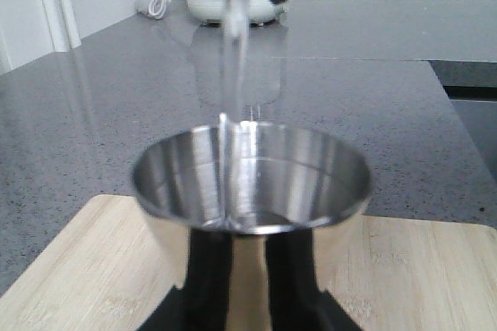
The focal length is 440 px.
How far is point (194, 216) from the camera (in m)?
0.105
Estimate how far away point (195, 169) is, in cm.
10.4
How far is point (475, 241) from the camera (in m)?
0.270
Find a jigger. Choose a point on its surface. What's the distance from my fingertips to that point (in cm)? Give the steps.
Where the fingertips would meet: pixel (247, 307), depth: about 11.6 cm
Jigger: pixel (252, 235), depth: about 6.6 cm
Forward = object depth - fingertip depth = 6.6 - 11.6 = -5.0 cm
Right of the fingertips: about 0.1 cm
Down from the fingertips: about -2.5 cm
Straight-line distance = sqrt(forward^2 + right^2 + down^2) = sqrt((-5.0)^2 + 0.1^2 + (-2.5)^2) = 5.6 cm
